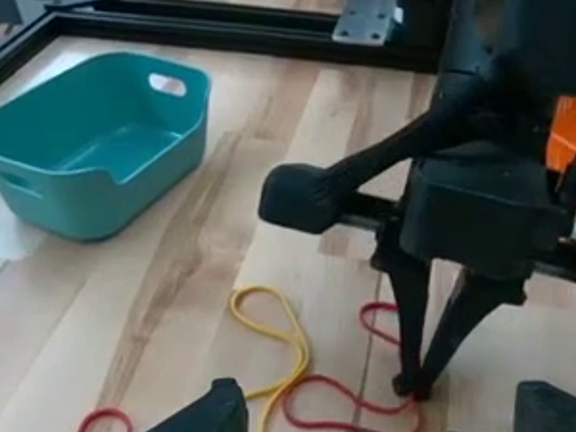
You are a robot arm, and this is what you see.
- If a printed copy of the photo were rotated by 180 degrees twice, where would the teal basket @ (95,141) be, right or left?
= left
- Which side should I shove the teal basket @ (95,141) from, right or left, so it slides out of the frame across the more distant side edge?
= left
